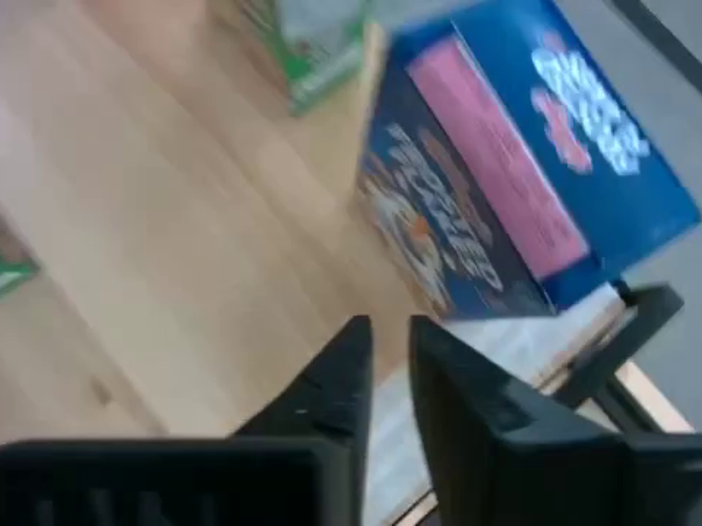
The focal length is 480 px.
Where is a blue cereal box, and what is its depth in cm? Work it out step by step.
Location: (524, 192)
Edges: (407, 29), (587, 294)
Size in the image = sqrt((587 - 407)**2 + (294 - 29)**2) = 320 px
True size ~ 6.4 cm
Distance from the camera = focal length * true size / size in the image = 480 * 6.4 / 320 = 9.6 cm
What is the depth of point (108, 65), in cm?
23.3
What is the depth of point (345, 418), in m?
0.062
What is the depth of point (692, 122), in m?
1.165
